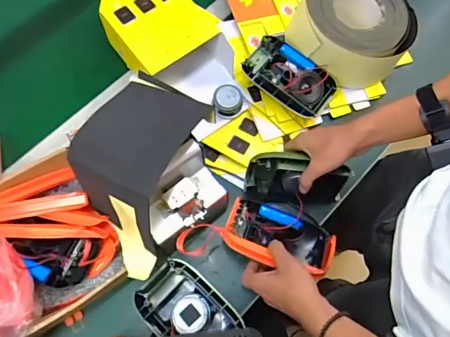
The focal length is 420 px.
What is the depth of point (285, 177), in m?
0.63
